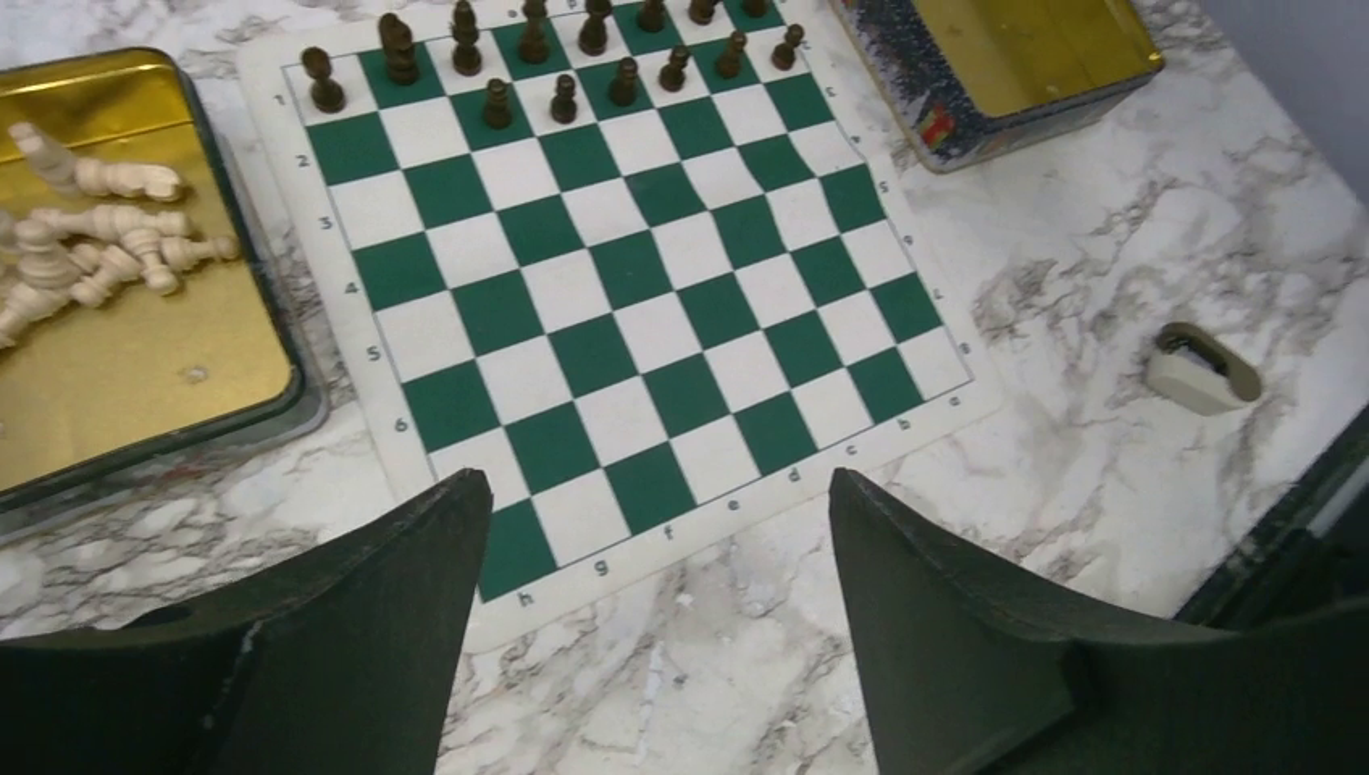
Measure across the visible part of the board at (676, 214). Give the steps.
Actual span ≈ 32.5 cm
Opposite edges: (344, 358), (858, 136)
Span in the image = √((858 − 344)² + (358 − 136)²) = 560 px
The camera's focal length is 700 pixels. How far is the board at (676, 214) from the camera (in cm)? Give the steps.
Depth = focal length × actual span / span in the image = 700 × 32.5 / 560 = 40.6 cm
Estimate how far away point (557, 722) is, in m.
0.312
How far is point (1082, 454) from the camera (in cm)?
42.0
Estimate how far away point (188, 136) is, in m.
0.338
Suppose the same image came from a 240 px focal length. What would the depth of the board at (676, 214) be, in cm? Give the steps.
Depth = focal length × actual span / span in the image = 240 × 32.5 / 560 = 13.9 cm
